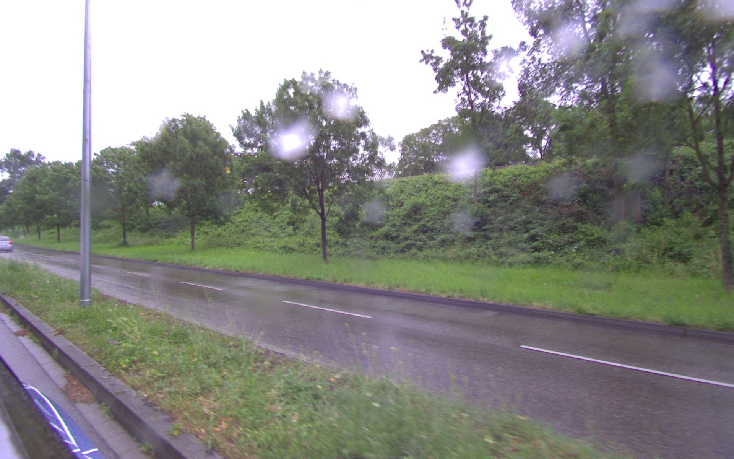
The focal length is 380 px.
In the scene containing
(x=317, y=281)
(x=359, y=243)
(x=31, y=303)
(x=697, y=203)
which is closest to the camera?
(x=31, y=303)

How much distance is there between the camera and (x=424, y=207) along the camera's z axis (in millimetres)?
24247

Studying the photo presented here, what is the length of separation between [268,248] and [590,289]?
69.0 ft

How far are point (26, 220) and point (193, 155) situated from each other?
4826cm

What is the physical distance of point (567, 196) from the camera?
749 inches

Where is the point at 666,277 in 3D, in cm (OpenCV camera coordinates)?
(931, 146, 1162)

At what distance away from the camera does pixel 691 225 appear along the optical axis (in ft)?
47.1

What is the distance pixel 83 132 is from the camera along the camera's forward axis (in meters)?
7.14

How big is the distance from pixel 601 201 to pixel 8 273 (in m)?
22.1

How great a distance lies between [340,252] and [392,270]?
8120 millimetres

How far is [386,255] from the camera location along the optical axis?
19.8 m

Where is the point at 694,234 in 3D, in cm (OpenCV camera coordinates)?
(1219, 23, 1396)

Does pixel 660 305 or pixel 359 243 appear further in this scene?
pixel 359 243

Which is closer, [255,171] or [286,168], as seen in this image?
[255,171]

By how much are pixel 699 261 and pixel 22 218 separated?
3390 inches

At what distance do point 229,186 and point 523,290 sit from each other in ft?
81.7

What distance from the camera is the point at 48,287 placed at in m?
8.26

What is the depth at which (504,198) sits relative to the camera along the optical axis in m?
22.3

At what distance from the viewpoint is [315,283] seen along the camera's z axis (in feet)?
44.3

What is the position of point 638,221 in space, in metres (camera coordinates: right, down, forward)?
(11.42, -0.27, 15.71)

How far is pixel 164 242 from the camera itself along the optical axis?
3847 cm

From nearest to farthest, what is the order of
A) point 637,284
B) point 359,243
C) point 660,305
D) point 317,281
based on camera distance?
point 660,305, point 637,284, point 317,281, point 359,243

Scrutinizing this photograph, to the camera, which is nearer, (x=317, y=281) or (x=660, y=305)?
(x=660, y=305)
